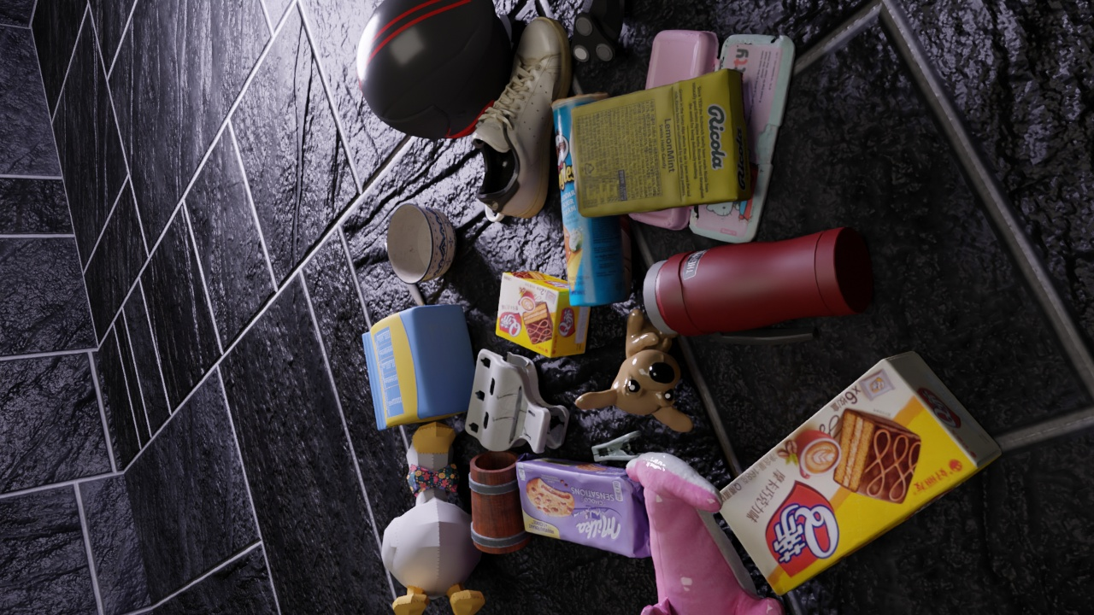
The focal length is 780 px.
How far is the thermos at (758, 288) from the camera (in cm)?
74.2
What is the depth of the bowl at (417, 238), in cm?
113.1
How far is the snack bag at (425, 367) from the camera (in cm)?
114.6
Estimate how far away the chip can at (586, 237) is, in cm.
87.7
